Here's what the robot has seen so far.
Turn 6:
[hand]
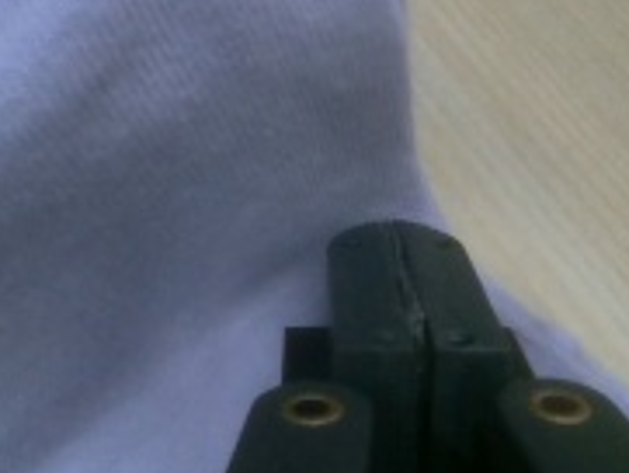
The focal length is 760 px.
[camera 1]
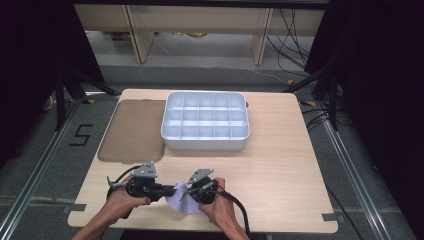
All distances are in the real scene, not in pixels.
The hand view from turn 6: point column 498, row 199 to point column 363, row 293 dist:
2.1 inches.
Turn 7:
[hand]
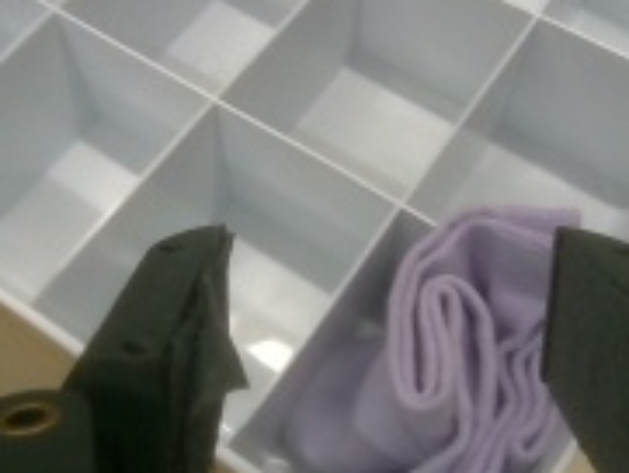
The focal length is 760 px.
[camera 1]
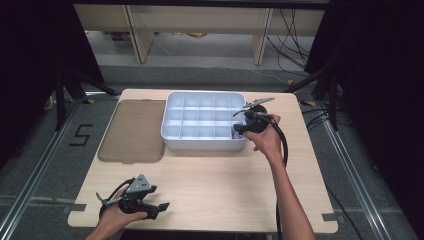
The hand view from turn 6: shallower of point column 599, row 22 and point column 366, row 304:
Point column 366, row 304.
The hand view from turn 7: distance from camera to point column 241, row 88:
8.8 inches.
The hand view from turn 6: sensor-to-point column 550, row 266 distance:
4.7 inches.
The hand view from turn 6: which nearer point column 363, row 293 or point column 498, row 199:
Point column 363, row 293.
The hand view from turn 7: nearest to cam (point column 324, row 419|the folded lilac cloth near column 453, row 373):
The folded lilac cloth near column 453, row 373.
